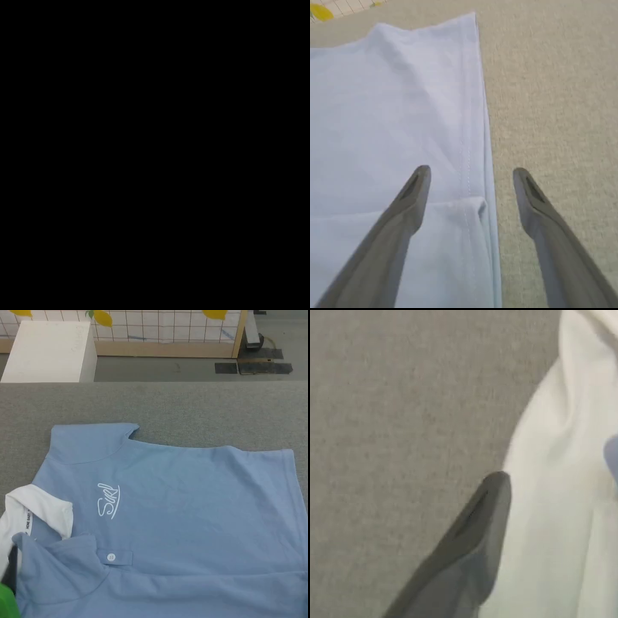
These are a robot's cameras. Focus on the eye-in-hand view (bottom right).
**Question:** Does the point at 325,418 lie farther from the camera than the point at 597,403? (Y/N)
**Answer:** Y.

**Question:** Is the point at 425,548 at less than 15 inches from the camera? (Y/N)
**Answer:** Y.

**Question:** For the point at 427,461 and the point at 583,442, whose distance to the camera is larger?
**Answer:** The point at 427,461.

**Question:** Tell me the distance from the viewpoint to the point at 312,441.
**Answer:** 8.4 inches.

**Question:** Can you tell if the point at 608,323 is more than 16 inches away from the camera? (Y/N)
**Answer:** N.

